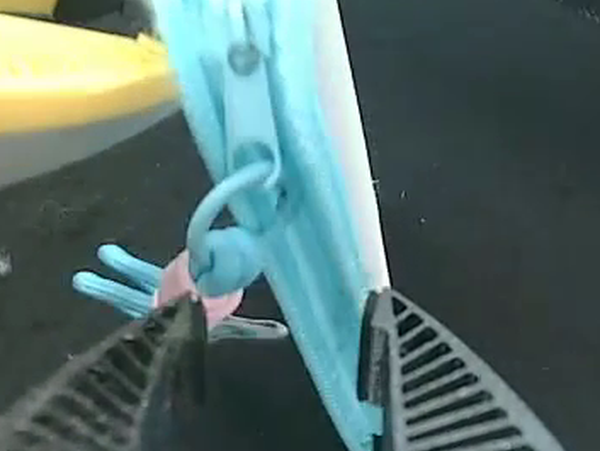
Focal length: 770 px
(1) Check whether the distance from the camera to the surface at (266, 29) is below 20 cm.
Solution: Yes
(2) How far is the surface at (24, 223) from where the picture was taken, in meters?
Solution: 0.296 m
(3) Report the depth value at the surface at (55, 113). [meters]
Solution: 0.114 m
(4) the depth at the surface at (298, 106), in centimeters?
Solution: 12.6 cm
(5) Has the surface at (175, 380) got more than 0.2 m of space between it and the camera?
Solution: No
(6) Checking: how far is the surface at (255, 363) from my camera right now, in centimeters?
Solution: 28.3 cm
